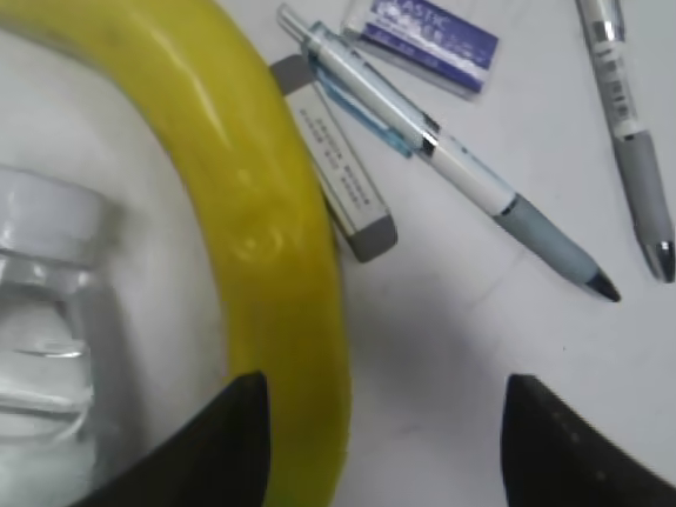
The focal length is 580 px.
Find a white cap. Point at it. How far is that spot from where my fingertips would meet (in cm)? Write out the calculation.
Where the fingertips would meet: pixel (386, 430), depth ≈ 12.0 cm
White cap: pixel (49, 218), depth ≈ 13.8 cm
Forward = object depth − fingertip depth = 13.8 − 12.0 = 1.8 cm
Right of the fingertips ≈ -7.9 cm
Down from the fingertips ≈ -4.5 cm
Straight-line distance = √(forward² + right² + down²) = √(1.8² + (-7.9)² + (-4.5)²) = 9.3 cm
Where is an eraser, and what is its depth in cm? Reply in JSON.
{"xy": [413, 34], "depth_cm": 18.2}
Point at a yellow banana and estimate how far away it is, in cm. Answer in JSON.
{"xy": [178, 55], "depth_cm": 13.8}
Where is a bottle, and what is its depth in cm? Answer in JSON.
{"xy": [60, 347], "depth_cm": 16.7}
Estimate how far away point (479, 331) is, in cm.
20.1
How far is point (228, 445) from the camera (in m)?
0.09
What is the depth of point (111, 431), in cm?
17.1
